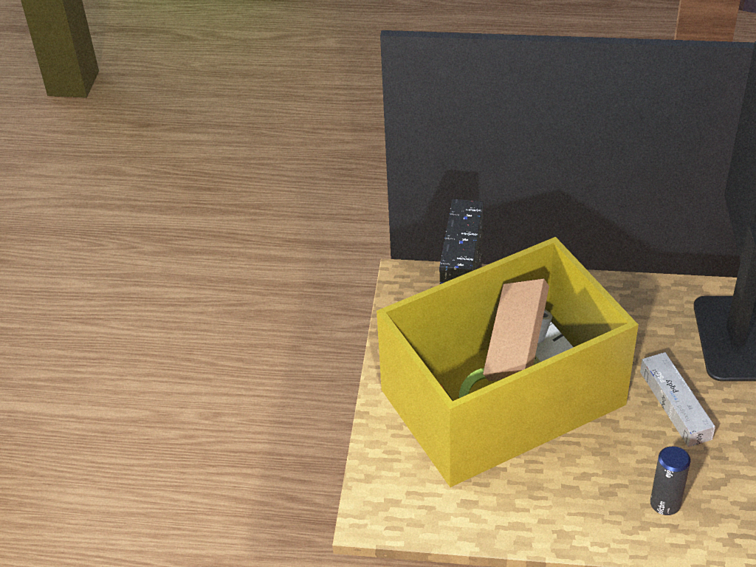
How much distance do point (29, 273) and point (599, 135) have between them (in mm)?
2096

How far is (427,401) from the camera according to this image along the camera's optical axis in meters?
2.202

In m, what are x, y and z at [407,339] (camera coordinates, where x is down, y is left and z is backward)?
(0.103, -0.055, -2.347)

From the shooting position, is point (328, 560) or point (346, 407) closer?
point (328, 560)

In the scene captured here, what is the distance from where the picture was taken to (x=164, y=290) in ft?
12.939

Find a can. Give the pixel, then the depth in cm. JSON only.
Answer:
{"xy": [669, 480], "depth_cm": 212.7}

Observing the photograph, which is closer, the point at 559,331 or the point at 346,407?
the point at 559,331

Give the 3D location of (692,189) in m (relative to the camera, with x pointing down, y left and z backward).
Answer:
(-0.202, -0.673, -2.725)

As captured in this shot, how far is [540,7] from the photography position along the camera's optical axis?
496.0 cm

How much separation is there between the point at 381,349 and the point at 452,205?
36.1cm

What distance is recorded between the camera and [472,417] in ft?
7.065

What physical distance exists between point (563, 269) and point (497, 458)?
377 millimetres

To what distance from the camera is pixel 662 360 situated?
239.8cm

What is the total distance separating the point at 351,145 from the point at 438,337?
210.8 cm

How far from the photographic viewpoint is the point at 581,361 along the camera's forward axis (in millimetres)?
2207

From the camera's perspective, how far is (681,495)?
217.0 cm

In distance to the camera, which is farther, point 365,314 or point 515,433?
point 365,314

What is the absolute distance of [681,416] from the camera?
7.557ft
